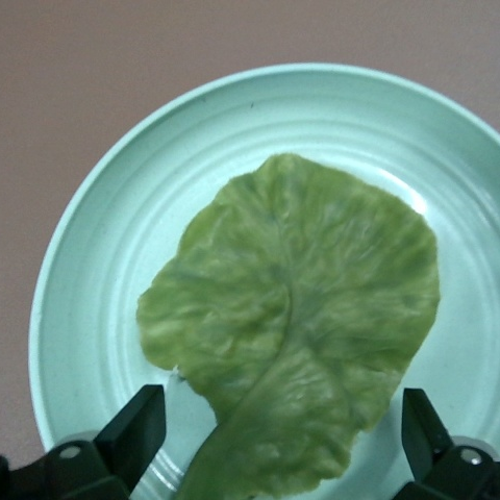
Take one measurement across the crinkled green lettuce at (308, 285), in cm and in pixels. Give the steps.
True size ≈ 12.4 cm
Endpoints: (192, 460), (374, 187)
Apparent size = √((374 − 192)² + (460 − 187)²) = 328 px
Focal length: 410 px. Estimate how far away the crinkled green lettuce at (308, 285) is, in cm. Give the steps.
Distance from the camera = focal length × true size ÷ apparent size = 410 × 12.4 ÷ 328 = 15.5 cm
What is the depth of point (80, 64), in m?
0.188
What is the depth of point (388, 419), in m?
0.154
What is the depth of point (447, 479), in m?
0.095
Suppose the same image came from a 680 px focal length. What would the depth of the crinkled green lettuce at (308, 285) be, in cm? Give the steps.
Distance from the camera = focal length × true size ÷ apparent size = 680 × 12.4 ÷ 328 = 25.7 cm
